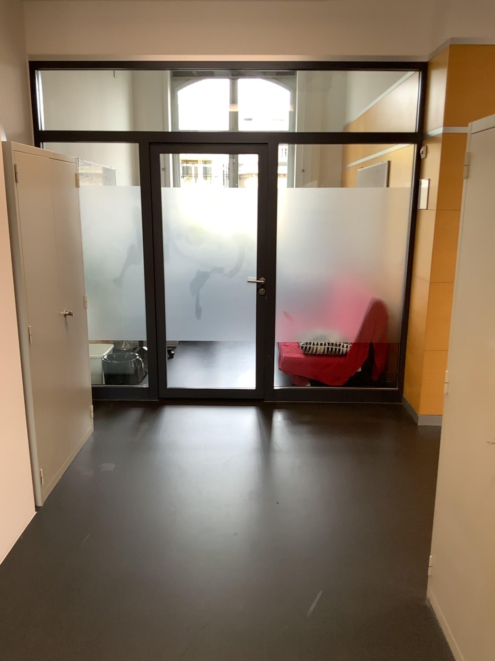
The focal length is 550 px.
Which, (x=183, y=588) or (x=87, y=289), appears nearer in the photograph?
(x=183, y=588)

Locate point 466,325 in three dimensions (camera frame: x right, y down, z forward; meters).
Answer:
(0.79, 0.01, 1.97)

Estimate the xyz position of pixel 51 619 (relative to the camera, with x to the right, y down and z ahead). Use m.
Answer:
(-0.77, 1.17, 2.15)

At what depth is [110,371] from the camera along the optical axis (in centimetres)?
473

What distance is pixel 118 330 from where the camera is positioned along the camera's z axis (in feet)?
14.8

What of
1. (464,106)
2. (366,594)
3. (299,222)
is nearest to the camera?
(366,594)

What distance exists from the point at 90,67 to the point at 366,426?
3.35 metres

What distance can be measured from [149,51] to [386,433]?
3280 mm

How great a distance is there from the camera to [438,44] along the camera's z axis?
391cm

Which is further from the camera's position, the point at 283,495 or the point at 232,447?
the point at 232,447

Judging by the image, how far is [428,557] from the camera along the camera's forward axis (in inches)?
85.9

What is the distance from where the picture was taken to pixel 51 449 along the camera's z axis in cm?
308

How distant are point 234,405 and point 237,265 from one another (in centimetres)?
113

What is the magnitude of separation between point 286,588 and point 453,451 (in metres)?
0.94

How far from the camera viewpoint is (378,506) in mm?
2971

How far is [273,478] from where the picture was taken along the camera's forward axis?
130 inches

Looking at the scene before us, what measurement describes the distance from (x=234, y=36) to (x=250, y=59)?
0.63ft

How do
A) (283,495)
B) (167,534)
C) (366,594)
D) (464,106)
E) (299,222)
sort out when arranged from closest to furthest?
(366,594), (167,534), (283,495), (464,106), (299,222)

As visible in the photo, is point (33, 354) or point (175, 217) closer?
point (33, 354)

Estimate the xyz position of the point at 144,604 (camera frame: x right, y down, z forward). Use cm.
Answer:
(-42, 115, 224)

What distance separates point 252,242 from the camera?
4.35 meters

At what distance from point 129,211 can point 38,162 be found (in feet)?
4.93

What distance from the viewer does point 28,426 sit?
272 centimetres
